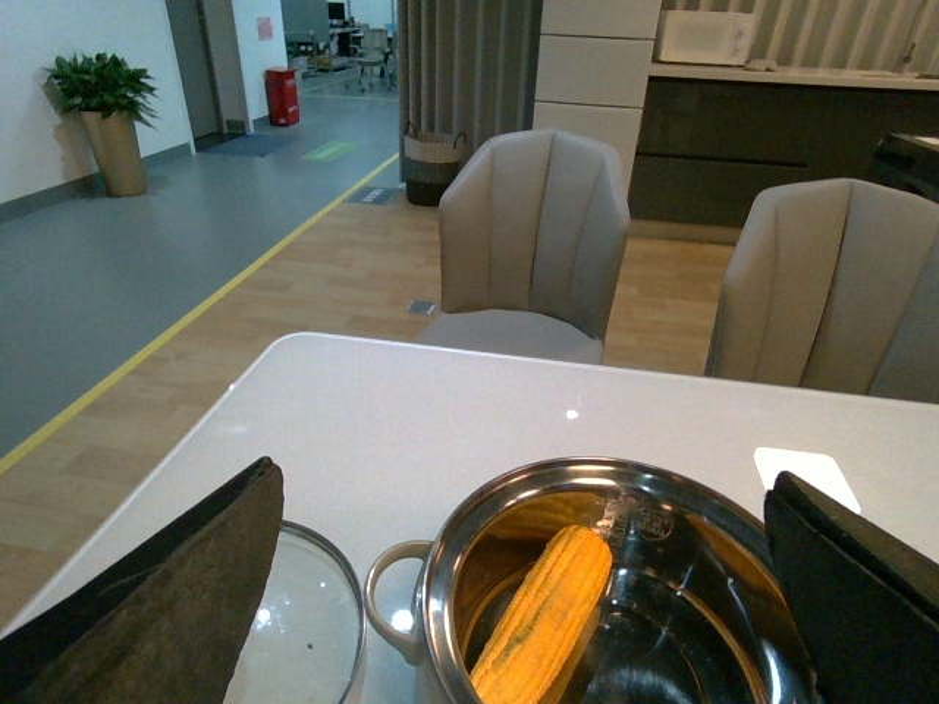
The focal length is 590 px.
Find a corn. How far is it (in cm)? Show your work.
Position in the image: (536, 634)
Edge pixels: (512, 601), (578, 641)
Size in the image = √((578 - 512)² + (641 - 601)²) = 77 px
Actual size ≈ 4.7 cm
Distance = focal length · actual size / size in the image = 590 · 4.7 / 77 = 36.0 cm
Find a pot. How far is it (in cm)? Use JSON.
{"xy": [693, 624], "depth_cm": 40.2}
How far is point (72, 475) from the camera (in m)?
1.708
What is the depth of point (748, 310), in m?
1.114
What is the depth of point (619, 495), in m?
0.410
